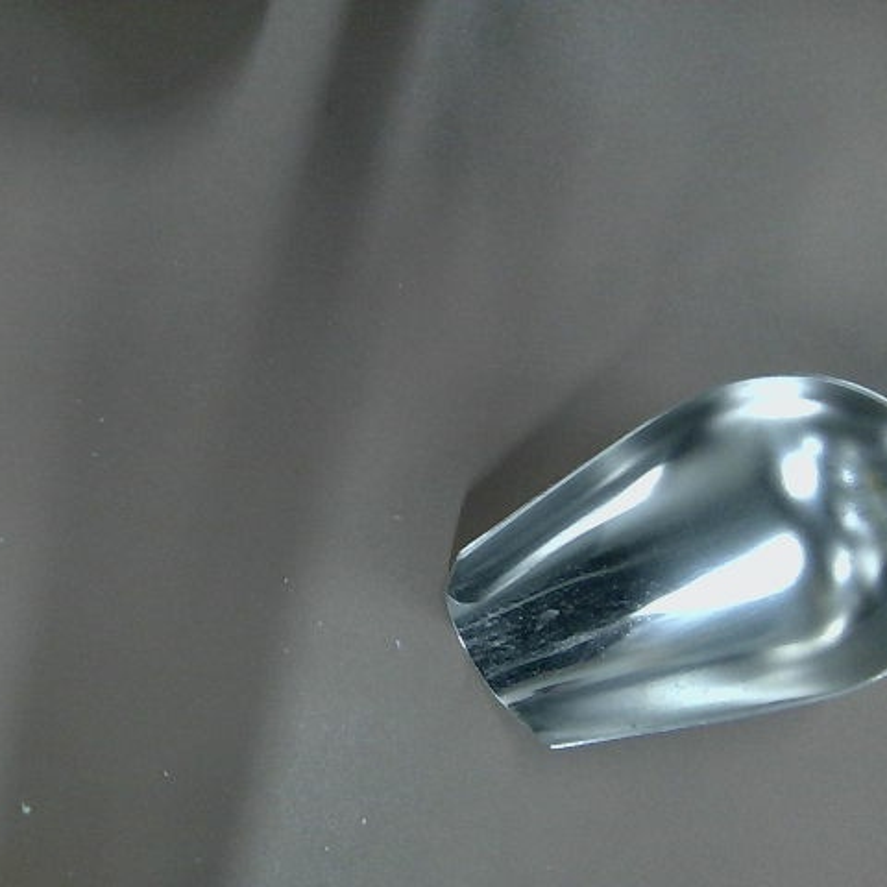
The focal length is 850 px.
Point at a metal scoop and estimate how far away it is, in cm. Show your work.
Position in the image: (743, 562)
Opposite edges: (671, 411), (735, 717)
Apparent size = sqrt((735 - 671)**2 + (717 - 411)**2) = 313 px
Actual size ~ 9.8 cm
Depth = focal length * actual size / apparent size = 850 * 9.8 / 313 = 26.6 cm
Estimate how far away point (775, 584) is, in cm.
26.3
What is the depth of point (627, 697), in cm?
27.2
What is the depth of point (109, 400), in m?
0.287
